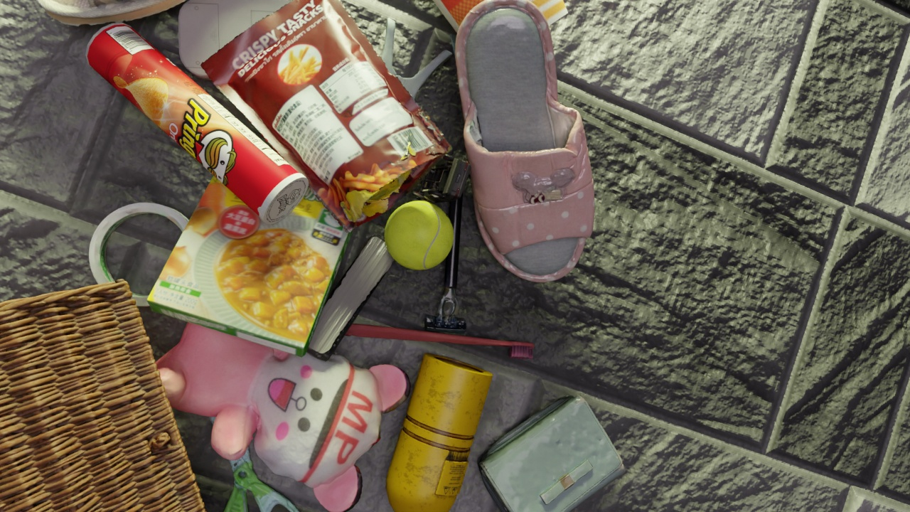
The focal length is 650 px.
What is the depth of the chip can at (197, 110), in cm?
56.1
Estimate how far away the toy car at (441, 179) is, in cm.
60.7
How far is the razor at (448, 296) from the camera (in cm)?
64.3
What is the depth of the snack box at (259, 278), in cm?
57.1
